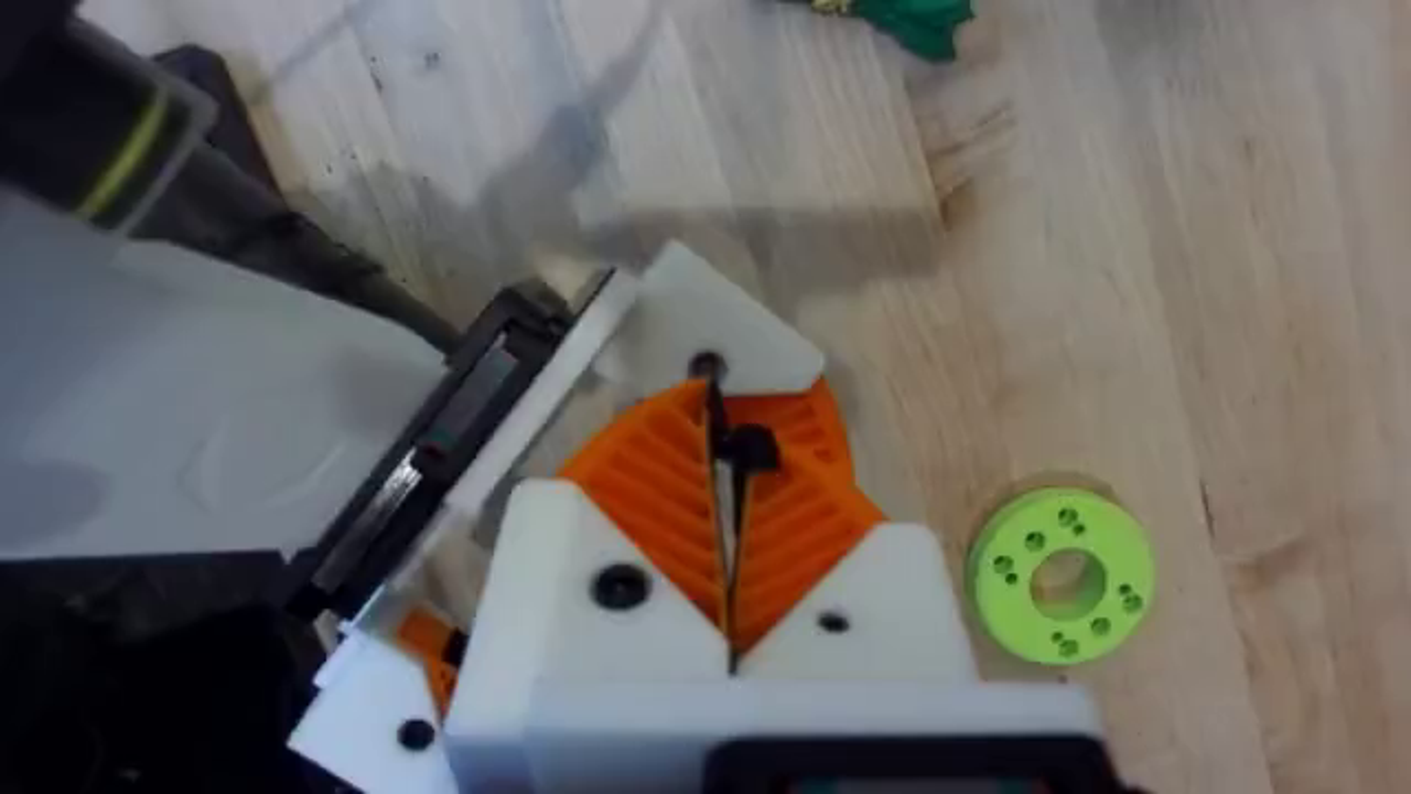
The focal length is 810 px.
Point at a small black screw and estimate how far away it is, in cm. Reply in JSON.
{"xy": [620, 583], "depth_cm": 13.9}
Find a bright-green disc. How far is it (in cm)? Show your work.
Location: (1061, 625)
Opposite edges: (997, 640), (1124, 512)
Apparent size = √((1124 − 997)² + (640 − 512)²) = 180 px
Physical size ≈ 8.7 cm
Depth = focal length × physical size / apparent size = 810 × 8.7 / 180 = 39.1 cm
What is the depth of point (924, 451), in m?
0.398
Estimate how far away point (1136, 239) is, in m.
0.382
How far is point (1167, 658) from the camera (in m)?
0.421
